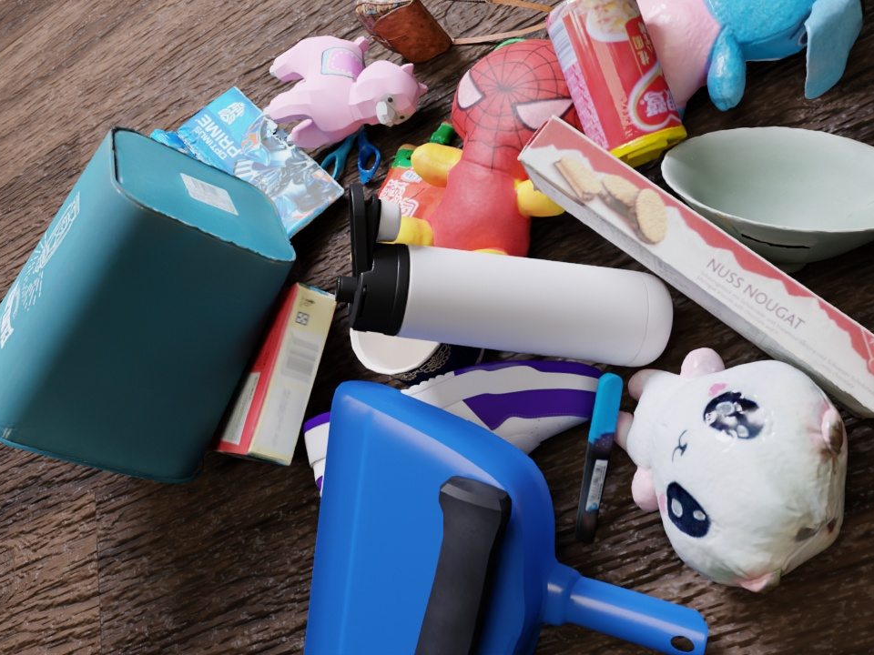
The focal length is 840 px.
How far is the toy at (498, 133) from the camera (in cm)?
67.9
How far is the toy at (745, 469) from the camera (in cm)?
53.6
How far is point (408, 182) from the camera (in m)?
0.737
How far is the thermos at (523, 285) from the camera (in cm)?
57.6
